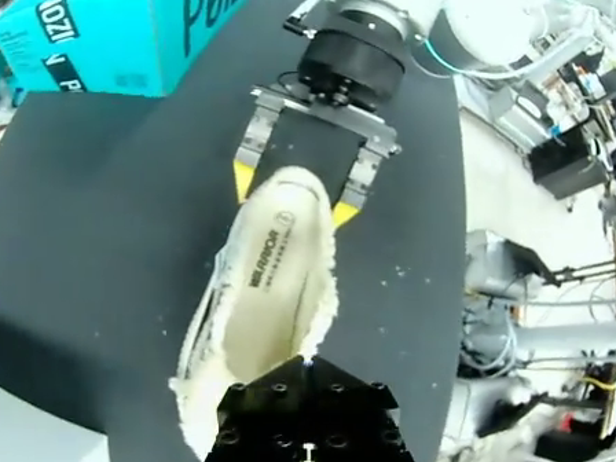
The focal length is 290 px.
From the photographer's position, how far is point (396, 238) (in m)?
0.325

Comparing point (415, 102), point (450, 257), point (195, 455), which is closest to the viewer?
point (195, 455)

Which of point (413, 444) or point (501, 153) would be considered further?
point (501, 153)

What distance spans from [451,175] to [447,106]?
0.514 ft

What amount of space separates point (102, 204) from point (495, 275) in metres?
1.166

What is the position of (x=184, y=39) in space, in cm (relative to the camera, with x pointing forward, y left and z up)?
(26.1, 14.0, 22.6)

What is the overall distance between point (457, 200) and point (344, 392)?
375mm

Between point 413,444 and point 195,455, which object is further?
point 413,444

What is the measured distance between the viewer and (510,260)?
961 millimetres

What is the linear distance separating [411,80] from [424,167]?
18.3cm

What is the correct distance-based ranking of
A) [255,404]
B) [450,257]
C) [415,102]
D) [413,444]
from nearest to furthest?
[255,404] → [413,444] → [450,257] → [415,102]

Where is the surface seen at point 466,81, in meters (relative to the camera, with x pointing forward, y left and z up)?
(1.721, -1.167, 1.133)

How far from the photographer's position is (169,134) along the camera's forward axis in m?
0.280

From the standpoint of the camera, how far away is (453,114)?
443mm

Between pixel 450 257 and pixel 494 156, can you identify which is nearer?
pixel 450 257

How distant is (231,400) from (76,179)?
297 millimetres

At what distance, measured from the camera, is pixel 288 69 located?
35.3 centimetres

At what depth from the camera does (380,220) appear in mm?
325

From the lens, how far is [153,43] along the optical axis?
8.16 inches

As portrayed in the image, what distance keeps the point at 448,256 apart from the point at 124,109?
44.1 cm

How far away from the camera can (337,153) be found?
333 mm

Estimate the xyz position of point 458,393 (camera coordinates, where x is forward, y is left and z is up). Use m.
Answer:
(0.729, -0.485, -0.508)

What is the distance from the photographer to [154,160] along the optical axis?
0.268 meters
